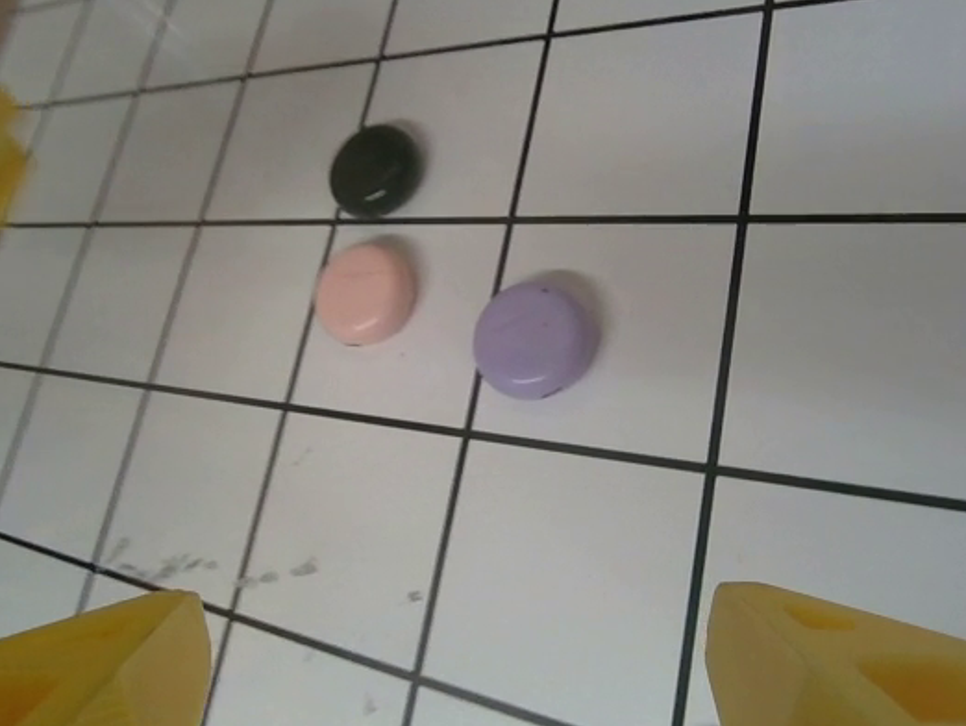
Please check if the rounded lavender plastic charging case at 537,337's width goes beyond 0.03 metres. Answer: Yep.
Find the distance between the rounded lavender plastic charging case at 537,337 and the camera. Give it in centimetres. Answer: 29.0 centimetres.
